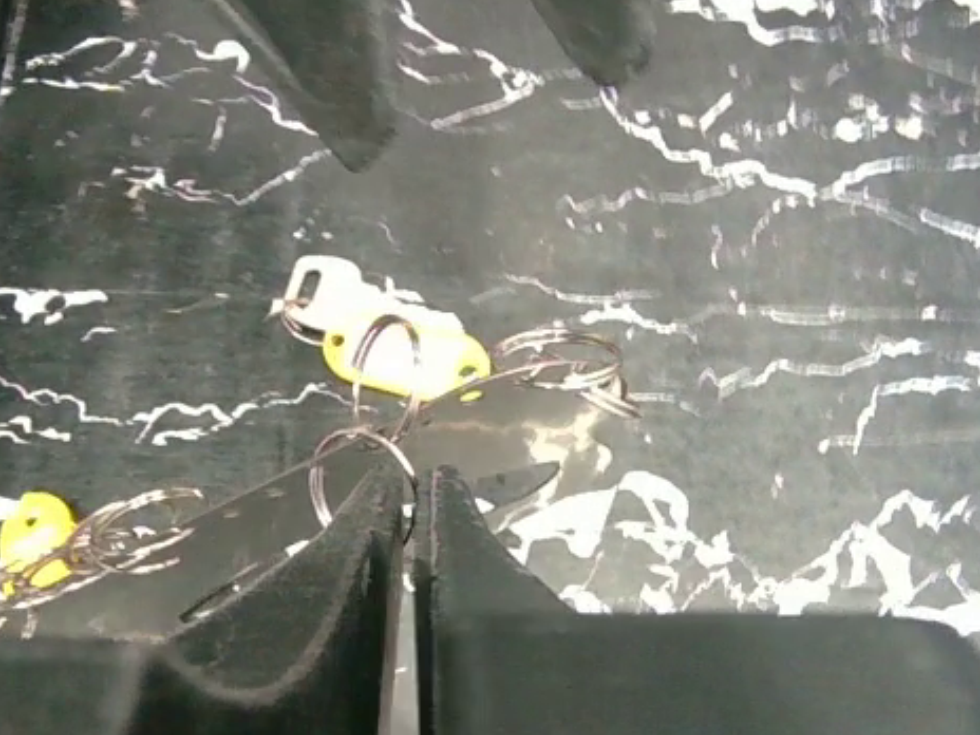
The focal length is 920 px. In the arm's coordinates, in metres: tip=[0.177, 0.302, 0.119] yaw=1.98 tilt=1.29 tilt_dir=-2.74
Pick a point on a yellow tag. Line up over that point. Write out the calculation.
Yellow tag: at (457, 362)
Spot straight below the gripper: (412, 602)
Gap right in the picture ≈ 0.012 m
Gap up in the picture ≈ 0.069 m
Picture right, in the arm's axes = (cos(yaw), sin(yaw)) = (cos(1.98), sin(1.98)) = (-0.398, 0.917)
Picture up, in the arm's axes = (-sin(yaw), cos(yaw)) = (-0.917, -0.398)
Move = gap right · picture right + gap up · picture up = 0.012 · (-0.398, 0.917) + 0.069 · (-0.917, -0.398) = (-0.068, -0.016) m
Goal = tip + move = (0.177, 0.302) + (-0.068, -0.016) = (0.109, 0.286) m
Distance to move = √((-0.068)² + (-0.016)²) = 0.070 m
Lined up before moving (within 0.02 m)? 0.070 ≥ 0.02, so no
